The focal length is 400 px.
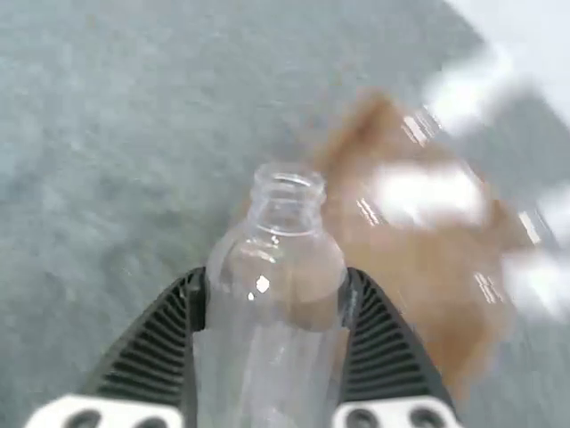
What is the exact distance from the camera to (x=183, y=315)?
0.346 ft

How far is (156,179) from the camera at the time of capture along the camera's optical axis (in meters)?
0.271

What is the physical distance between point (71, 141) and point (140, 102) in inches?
2.05

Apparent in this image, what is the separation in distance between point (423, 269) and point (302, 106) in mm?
152

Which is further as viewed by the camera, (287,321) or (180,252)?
(180,252)

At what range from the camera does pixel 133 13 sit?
30.2 centimetres

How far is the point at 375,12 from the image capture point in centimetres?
35.9

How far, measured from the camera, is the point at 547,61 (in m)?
0.346

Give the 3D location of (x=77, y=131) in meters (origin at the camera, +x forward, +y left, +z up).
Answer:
(0.269, 0.143, 0.055)

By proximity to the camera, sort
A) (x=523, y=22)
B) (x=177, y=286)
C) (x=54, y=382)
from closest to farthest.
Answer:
(x=177, y=286) < (x=54, y=382) < (x=523, y=22)

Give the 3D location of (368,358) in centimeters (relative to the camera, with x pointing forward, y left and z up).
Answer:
(9.2, -1.7, -3.3)

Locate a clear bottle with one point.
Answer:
(275, 267)

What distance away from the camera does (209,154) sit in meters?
0.284

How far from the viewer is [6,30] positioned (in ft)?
0.906

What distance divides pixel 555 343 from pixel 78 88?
39.3 centimetres

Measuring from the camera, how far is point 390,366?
89 mm

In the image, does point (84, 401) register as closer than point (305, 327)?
Yes

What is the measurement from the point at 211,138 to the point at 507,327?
256 mm
